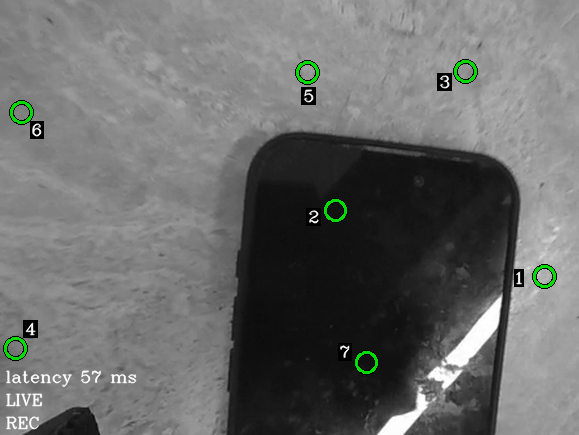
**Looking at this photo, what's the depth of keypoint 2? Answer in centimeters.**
13.6 cm

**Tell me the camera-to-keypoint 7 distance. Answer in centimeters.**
13.7 cm

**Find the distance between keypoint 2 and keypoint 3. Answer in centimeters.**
5.7 cm

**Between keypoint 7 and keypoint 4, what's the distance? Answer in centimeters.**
9.2 cm

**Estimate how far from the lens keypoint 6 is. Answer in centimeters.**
13.8 cm

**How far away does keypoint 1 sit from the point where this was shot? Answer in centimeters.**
14.9 cm

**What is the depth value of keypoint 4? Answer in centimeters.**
13.7 cm

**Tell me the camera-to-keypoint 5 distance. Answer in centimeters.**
14.4 cm

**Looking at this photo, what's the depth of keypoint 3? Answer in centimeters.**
14.7 cm

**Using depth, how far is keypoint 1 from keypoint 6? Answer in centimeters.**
15.1 cm

